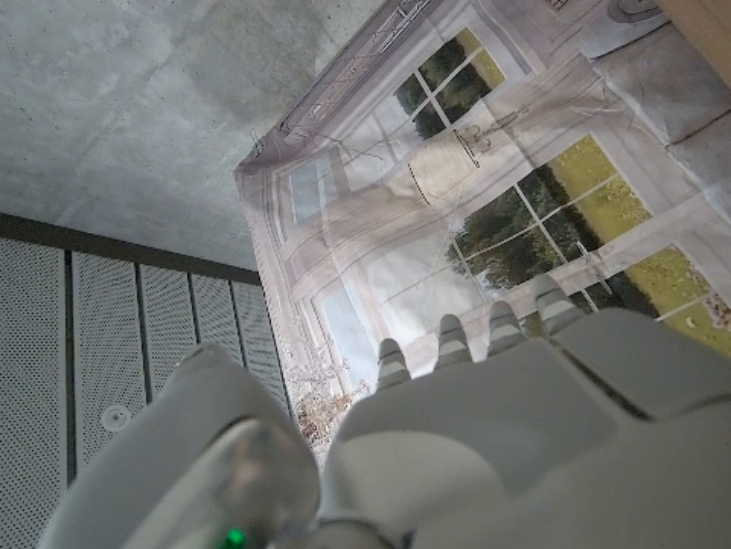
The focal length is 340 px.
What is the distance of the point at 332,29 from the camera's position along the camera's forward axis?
929 mm

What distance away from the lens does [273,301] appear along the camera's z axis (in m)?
0.774

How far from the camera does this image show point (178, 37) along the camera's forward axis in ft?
2.818

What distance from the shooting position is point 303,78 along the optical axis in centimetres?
102.2

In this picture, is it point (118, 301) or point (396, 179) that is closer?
point (396, 179)

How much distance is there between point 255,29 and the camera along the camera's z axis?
884 mm

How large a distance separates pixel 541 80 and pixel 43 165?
126.7 cm

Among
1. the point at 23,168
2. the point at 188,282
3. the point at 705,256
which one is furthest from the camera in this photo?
the point at 188,282

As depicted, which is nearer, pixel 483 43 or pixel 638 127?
pixel 638 127

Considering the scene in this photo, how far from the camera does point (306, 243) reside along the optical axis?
2.376ft

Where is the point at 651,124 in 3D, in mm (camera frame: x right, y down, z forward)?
(416, -201, 458)

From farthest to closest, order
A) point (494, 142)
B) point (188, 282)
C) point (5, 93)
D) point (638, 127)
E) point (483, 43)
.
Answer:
1. point (188, 282)
2. point (5, 93)
3. point (483, 43)
4. point (494, 142)
5. point (638, 127)

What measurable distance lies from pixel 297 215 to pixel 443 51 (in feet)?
1.458

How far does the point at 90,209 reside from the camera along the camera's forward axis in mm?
1196

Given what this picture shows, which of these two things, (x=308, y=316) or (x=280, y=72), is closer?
(x=308, y=316)

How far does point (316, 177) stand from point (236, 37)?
396 millimetres

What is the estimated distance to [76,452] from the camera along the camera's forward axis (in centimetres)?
98.2

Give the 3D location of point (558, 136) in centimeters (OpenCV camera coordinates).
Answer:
(31.2, -20.4, 52.3)

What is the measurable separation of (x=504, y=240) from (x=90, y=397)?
47.53 inches

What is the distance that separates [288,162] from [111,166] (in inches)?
22.94

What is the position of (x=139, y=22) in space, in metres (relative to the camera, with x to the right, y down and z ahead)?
(-0.491, -0.508, 0.814)

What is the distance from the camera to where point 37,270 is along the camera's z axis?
1.122 meters

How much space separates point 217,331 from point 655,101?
1.524 m
